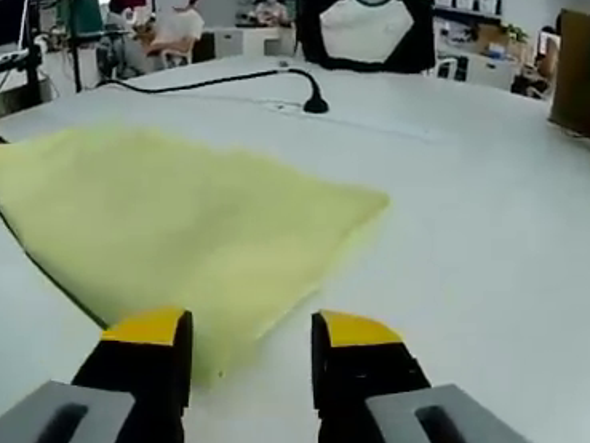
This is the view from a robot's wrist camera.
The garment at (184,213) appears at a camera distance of 0.24 m.
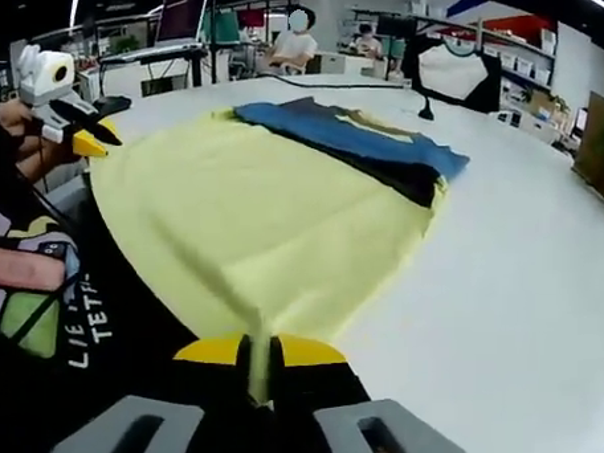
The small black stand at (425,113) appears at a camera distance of 0.54 m.
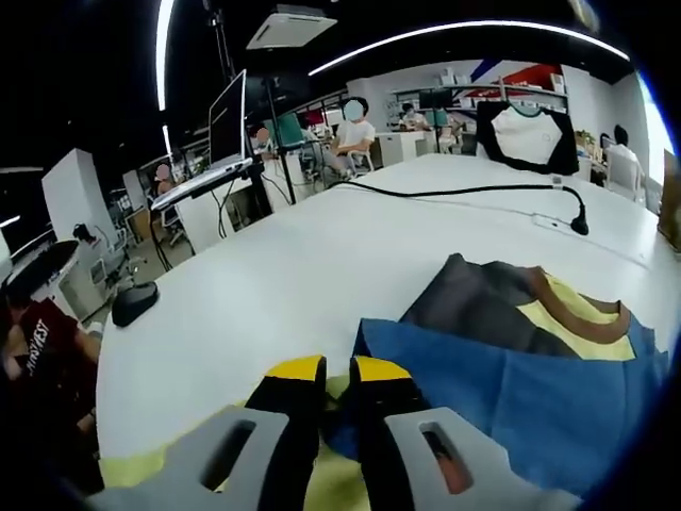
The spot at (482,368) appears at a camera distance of 0.10 m.
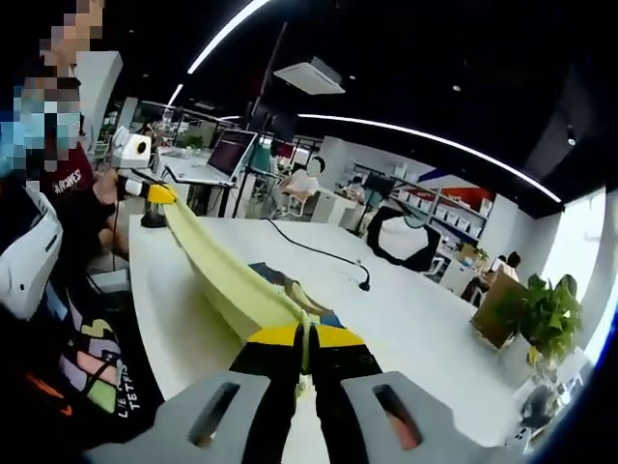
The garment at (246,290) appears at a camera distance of 0.15 m.
